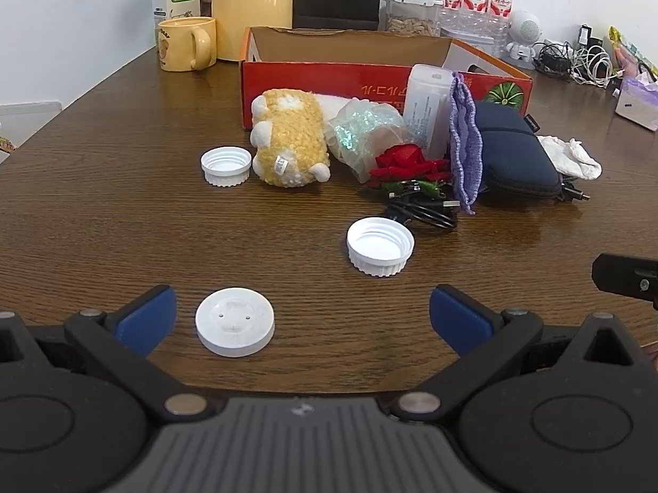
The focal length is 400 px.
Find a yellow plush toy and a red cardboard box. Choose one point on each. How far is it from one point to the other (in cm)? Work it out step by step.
Yellow plush toy: pixel (291, 138), depth ≈ 28.0 cm
Red cardboard box: pixel (361, 85), depth ≈ 37.7 cm
Difference in the image plane ≈ 9.2 cm
Depth difference = 37.7 − 28.0 = 9.7 cm
Straight-line distance = √(difference in the image plane² + depth difference²) = √(9.2² + 9.7²) = 13.4 cm
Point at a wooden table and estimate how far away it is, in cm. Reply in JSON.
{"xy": [94, 207], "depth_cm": 28.0}
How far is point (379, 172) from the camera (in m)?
0.28
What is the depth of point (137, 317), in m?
0.11
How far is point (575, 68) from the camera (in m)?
0.77
